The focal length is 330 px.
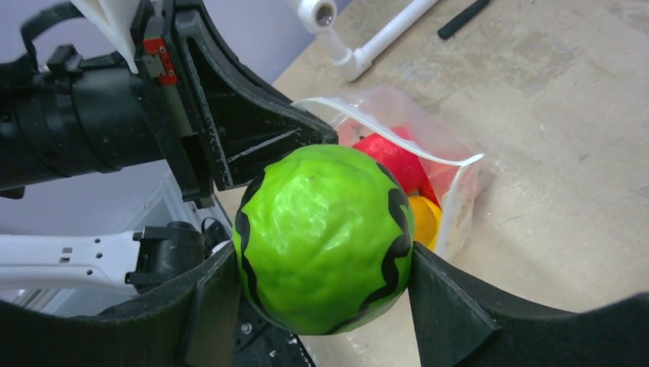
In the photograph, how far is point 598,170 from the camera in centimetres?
32.9

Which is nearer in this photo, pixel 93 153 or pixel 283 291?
pixel 283 291

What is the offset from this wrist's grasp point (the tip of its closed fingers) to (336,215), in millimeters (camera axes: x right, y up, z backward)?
(4, 17, 41)

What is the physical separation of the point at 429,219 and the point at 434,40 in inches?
12.33

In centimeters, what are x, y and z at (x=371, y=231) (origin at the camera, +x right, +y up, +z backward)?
(1.3, -1.4, -10.9)

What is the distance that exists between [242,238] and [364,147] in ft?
0.77

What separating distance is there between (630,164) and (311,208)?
1.200ft

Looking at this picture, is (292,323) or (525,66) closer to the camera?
(292,323)

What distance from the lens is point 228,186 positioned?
0.679 ft

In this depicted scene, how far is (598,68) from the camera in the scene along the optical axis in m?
0.37

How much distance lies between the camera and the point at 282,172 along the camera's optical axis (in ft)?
0.39

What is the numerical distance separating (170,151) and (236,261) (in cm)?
8.3

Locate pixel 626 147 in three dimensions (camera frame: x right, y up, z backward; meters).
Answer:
(0.294, 0.041, -0.326)

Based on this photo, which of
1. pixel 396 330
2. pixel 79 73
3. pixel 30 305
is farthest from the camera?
pixel 30 305

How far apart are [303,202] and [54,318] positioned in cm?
7.3

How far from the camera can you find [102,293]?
2.023ft

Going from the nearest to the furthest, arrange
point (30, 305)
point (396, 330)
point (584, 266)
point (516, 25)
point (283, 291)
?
point (283, 291)
point (584, 266)
point (396, 330)
point (516, 25)
point (30, 305)

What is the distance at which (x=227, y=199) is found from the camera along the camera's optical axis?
568mm

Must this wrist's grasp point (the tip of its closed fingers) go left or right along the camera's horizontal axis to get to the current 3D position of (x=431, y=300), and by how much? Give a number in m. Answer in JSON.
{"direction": "right", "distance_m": 0.032}

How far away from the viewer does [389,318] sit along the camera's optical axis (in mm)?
369

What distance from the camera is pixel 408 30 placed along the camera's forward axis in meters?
0.52

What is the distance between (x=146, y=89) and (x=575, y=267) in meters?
0.37

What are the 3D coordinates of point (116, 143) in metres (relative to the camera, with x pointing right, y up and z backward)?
(-0.109, 0.023, -0.167)

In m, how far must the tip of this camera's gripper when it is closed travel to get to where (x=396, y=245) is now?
0.04

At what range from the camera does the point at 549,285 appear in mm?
313

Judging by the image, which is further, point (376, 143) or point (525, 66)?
point (525, 66)

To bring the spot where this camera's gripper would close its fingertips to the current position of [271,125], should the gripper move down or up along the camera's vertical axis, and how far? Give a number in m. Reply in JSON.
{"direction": "up", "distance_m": 0.063}
